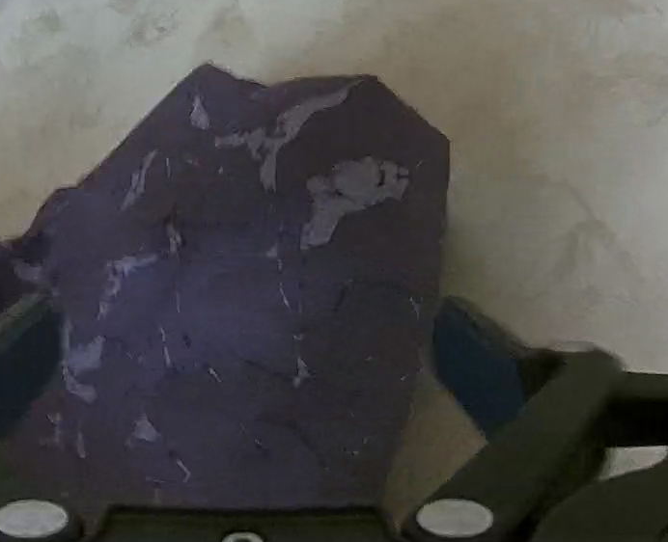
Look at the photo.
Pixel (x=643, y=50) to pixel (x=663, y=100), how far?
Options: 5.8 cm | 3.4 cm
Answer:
3.4 cm
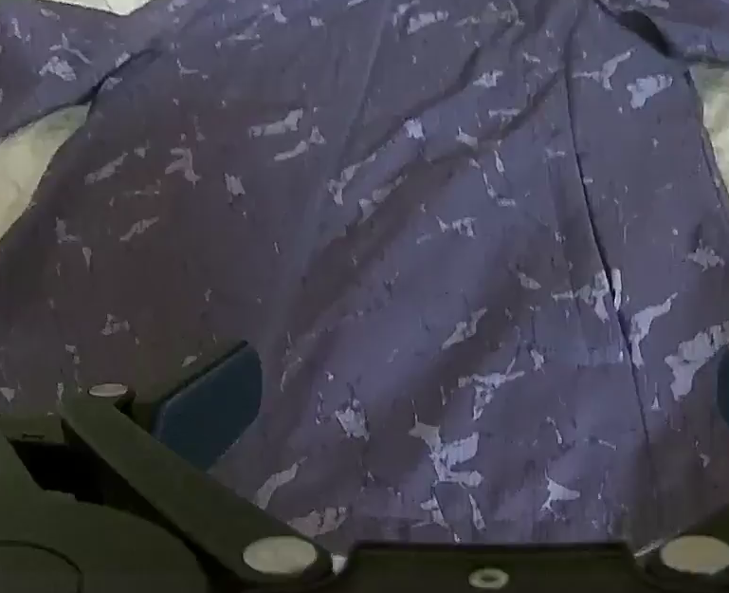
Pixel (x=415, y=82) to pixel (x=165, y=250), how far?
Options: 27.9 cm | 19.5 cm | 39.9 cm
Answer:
19.5 cm
